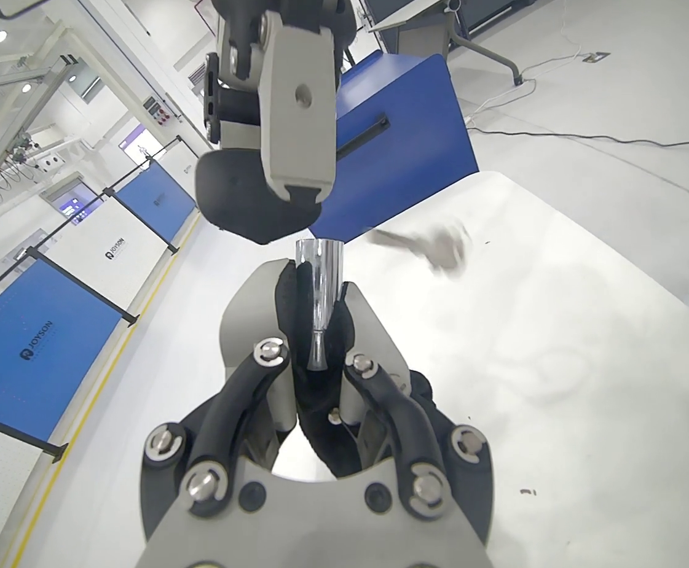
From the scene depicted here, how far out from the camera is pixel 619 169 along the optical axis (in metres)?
1.225

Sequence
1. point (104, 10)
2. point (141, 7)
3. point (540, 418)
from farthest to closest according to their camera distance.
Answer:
point (141, 7) → point (104, 10) → point (540, 418)

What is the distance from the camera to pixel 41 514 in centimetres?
160.2

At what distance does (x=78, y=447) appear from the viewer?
1917mm

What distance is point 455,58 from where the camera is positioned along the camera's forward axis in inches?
129.22

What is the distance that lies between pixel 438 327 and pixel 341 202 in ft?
1.331

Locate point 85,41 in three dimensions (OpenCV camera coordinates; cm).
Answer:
(-369.9, -351.3, 363.6)

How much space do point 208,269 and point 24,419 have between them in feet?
6.325

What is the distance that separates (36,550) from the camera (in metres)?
1.385

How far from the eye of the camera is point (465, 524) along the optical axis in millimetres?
55

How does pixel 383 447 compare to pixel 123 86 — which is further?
pixel 123 86

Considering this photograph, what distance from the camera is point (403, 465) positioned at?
6.3 centimetres

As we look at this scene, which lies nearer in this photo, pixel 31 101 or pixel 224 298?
pixel 224 298

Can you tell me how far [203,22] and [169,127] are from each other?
2.664 meters

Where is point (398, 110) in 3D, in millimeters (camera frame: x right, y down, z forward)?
(106, -340, 585)

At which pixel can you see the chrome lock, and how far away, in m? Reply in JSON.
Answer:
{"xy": [319, 266], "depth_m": 0.108}

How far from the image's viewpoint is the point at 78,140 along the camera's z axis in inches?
188.57

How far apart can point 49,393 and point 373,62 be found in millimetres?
3306
